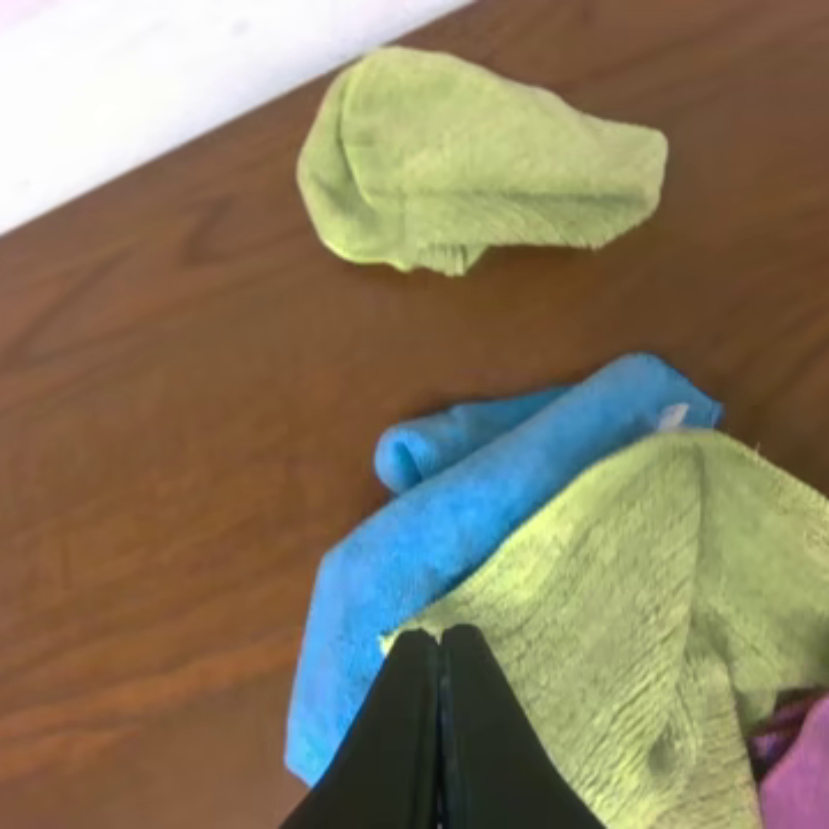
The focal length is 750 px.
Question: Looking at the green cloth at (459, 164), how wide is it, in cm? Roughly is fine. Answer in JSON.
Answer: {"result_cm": 10}

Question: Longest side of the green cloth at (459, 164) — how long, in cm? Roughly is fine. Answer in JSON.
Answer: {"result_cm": 19}

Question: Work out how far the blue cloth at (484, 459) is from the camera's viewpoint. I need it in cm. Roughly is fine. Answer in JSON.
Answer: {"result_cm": 31}

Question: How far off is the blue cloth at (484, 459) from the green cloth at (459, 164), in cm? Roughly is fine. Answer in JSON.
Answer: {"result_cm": 16}

